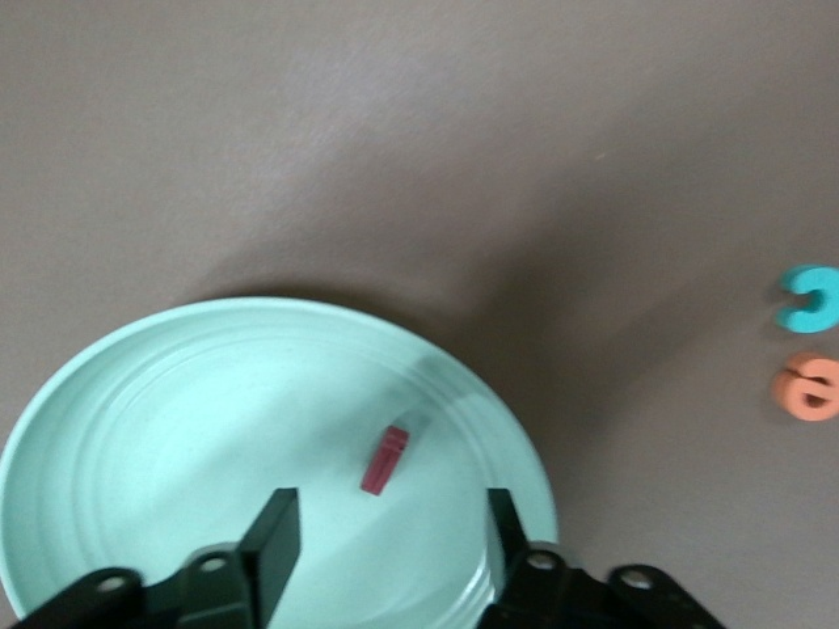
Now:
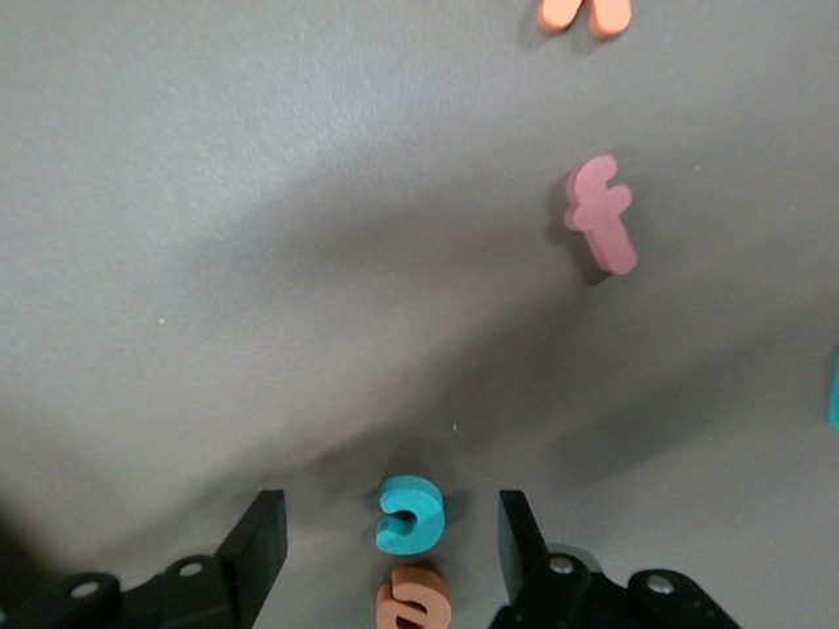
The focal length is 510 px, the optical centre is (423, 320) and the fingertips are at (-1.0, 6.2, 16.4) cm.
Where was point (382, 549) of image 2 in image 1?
[791, 329]
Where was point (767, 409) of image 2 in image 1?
out of view
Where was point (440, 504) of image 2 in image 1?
out of view
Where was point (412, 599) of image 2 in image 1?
[818, 375]
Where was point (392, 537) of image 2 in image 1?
[803, 316]
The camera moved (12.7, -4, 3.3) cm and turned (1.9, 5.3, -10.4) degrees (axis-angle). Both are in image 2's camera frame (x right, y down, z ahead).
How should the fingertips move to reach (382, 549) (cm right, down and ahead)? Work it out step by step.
Same point in image 1: (791, 329)
Lens distortion: small
Without the rotation = (791, 329) rotated by (-1.9, -5.3, 10.4) degrees = (716, 403)
Parallax in x = 716 - 382 = 334 px
Pixels from centre = 716 - 423 = 293 px
Depth = (focal length * move right - pixels from centre * move ahead) / parallax = (510 * 12.7 - 293 * 3.3) / 334 = (6477 - 966.9) / 334 = 5510.1 / 334 = 16.5 cm
Right of the camera = (x - centre x) * depth / focal length = (382 - 423) * 16.5 / 510 = -1.3 cm
Down from the camera = (y - centre y) * depth / focal length = (549 - 320) * 16.5 / 510 = 7.4 cm
From the fingertips = (right, down, depth) - fingertips = (-1.3, 7.4, 16.5) - (-1.0, 6.2, 16.4) = (-0.3, 1.2, 0.1) cm
Between the fingers? maybe
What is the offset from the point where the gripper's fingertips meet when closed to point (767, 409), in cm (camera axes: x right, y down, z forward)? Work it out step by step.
Same point in image 1: out of view, so can't triangulate
Depth by eye: about 16.4 cm
Right of the camera = (x - centre x) * depth / focal length = (767 - 423) * 16.4 / 510 = 11.1 cm
Down from the camera = (y - centre y) * depth / focal length = (409 - 320) * 16.4 / 510 = 2.9 cm
From the fingertips = (right, down, depth) - fingertips = (11.1, 2.9, 16.4) - (-1.0, 6.2, 16.4) = (12.1, -3.3, 0.0) cm
Between the fingers? no
